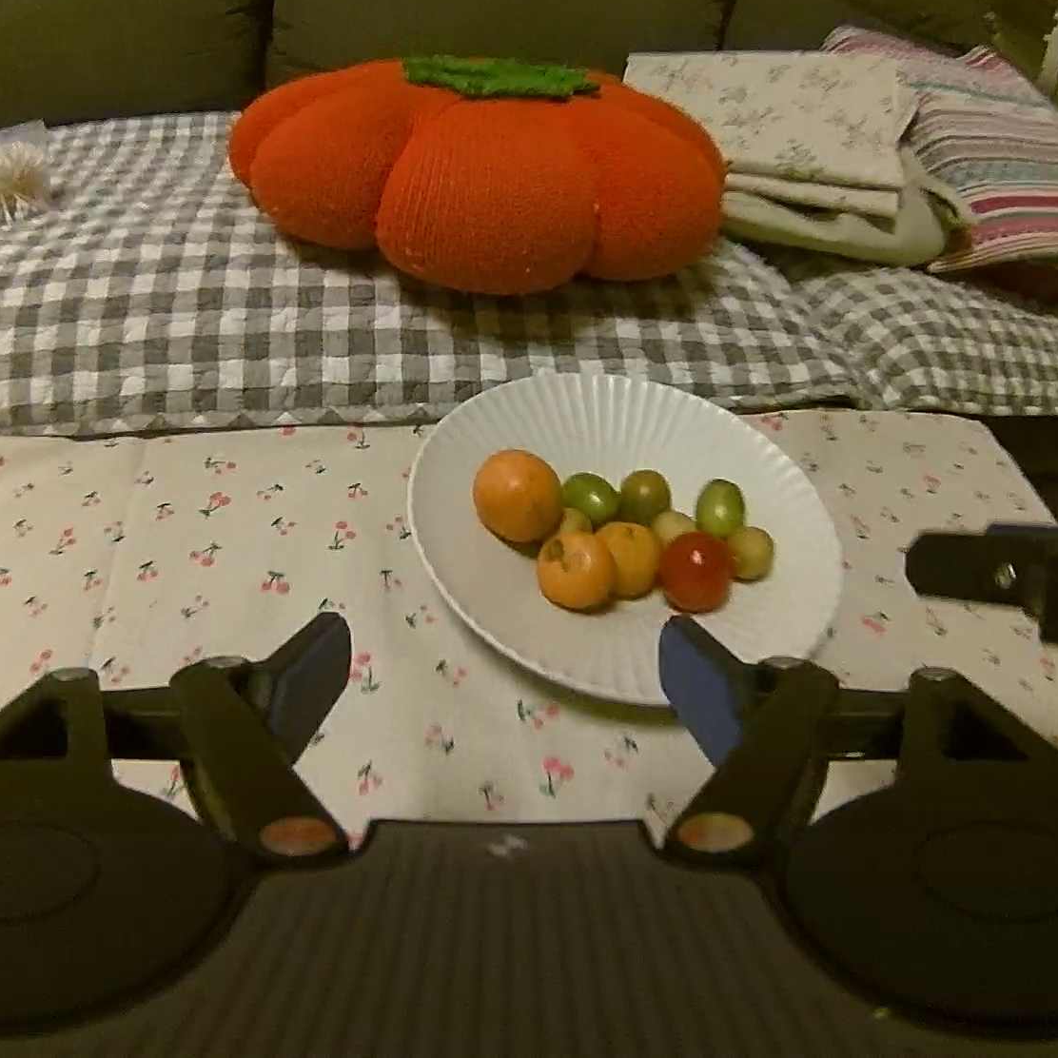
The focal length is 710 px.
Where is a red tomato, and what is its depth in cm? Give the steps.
Position in the image: (695, 572)
Endpoints: (657, 572), (732, 572)
Span in pixels = 732 - 657 = 75 px
Physical span ≈ 3.5 cm
Depth = focal length · physical span / span in pixels = 710 · 3.5 / 75 = 33.1 cm
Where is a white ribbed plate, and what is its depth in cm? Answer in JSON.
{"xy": [790, 611], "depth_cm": 30.8}
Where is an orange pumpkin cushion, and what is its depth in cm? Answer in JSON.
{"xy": [486, 172], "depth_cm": 38.3}
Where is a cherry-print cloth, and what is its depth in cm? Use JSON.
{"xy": [133, 543], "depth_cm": 33.0}
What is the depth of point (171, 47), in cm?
68.9
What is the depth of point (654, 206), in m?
0.417
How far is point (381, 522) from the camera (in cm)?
36.0
